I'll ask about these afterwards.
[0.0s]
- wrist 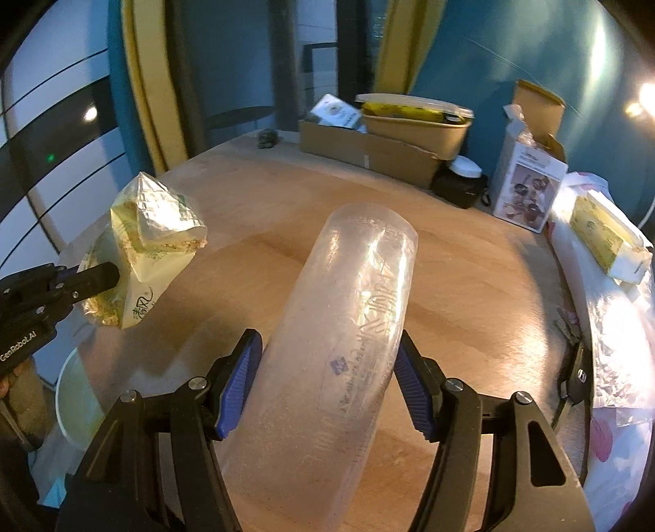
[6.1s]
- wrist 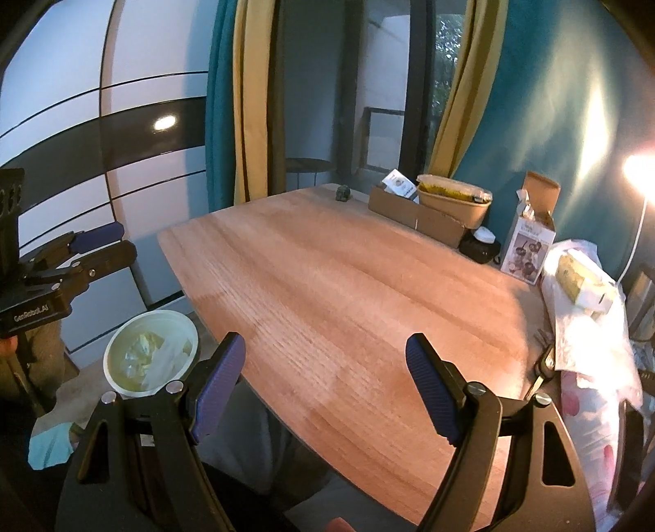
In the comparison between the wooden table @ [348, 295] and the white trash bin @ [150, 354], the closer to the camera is the wooden table.
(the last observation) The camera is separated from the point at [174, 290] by 1154 mm.
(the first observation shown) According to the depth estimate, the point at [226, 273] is 236 mm from the camera.
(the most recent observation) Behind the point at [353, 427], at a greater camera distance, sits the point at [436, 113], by 347 mm.
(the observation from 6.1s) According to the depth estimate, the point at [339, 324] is 300 mm from the camera.
